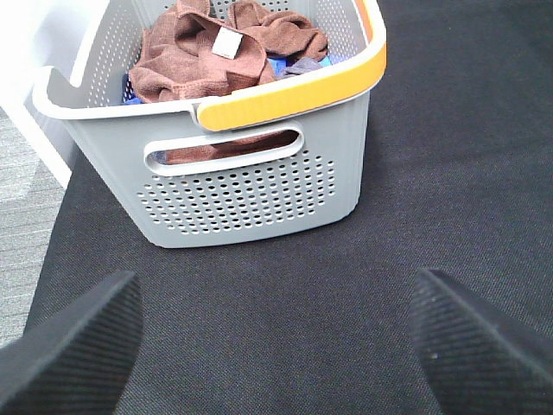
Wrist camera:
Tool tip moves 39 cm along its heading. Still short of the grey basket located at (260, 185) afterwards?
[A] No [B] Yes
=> [A] No
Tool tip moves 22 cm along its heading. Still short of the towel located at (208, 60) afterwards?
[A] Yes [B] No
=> [A] Yes
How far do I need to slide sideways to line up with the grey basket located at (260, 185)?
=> 0.9 cm left
